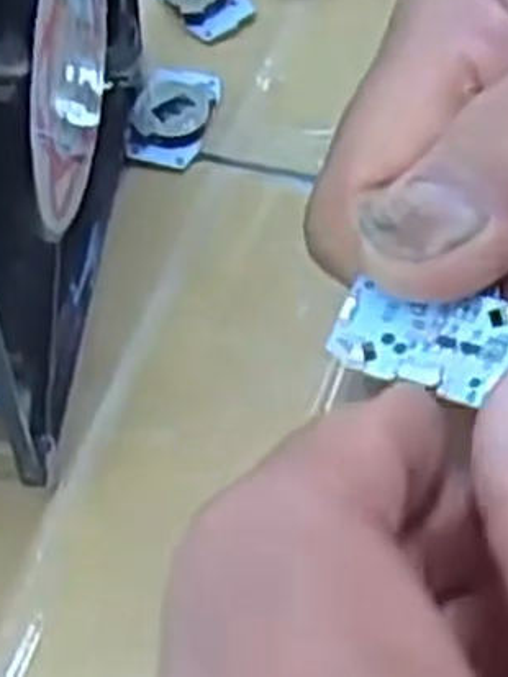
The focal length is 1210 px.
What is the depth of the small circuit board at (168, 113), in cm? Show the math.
Edge pixels: (189, 69), (150, 165)
Real size ≈ 2.5 cm
Size in pixels = √((189 − 150)² + (165 − 69)²) = 104 px
Distance = focal length × real size / size in pixels = 1210 × 2.5 / 104 = 29.1 cm
